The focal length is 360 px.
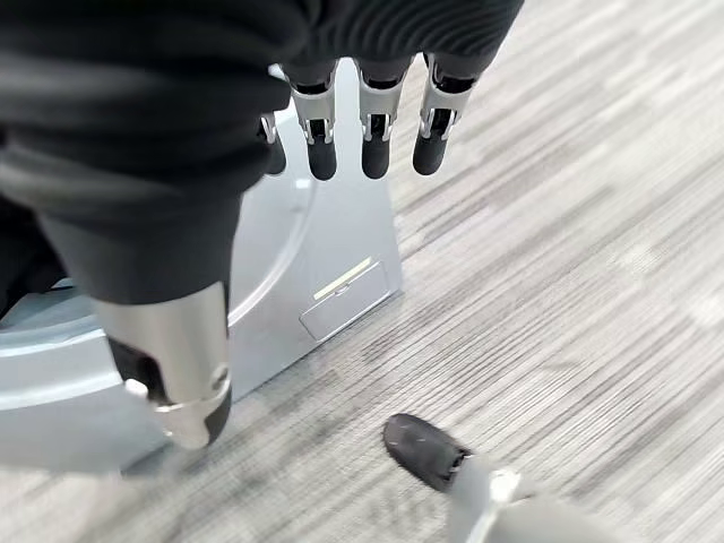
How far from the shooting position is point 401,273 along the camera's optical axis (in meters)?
0.538

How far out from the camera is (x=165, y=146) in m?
0.046

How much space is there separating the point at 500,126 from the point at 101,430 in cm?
81.3

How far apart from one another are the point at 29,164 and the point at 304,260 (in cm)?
34.7

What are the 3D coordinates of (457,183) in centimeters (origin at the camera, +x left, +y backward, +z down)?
(-20.5, -65.7, -19.2)

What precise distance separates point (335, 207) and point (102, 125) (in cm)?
33.2

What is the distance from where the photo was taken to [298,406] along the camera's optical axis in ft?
1.598

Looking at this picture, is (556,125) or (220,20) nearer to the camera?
(220,20)

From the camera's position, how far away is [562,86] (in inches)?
29.07

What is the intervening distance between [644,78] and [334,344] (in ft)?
2.688

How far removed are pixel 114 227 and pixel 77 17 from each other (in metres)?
0.023

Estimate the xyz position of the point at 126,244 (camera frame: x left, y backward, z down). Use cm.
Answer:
(3.1, -5.0, -0.6)

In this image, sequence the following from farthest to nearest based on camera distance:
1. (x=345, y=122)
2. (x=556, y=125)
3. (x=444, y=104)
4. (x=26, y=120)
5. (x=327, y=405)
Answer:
1. (x=556, y=125)
2. (x=327, y=405)
3. (x=345, y=122)
4. (x=444, y=104)
5. (x=26, y=120)

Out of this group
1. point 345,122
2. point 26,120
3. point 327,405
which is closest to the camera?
point 26,120

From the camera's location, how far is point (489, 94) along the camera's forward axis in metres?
0.768

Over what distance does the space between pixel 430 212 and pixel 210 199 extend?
0.618 meters

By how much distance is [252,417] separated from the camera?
49.0cm

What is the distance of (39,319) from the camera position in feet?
0.983

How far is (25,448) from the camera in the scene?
0.348m

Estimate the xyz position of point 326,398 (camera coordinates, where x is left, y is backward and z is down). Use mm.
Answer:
(26, -486, 150)

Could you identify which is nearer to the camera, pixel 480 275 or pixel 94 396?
pixel 94 396

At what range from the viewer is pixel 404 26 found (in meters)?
0.069

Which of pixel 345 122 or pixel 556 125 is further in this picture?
pixel 556 125
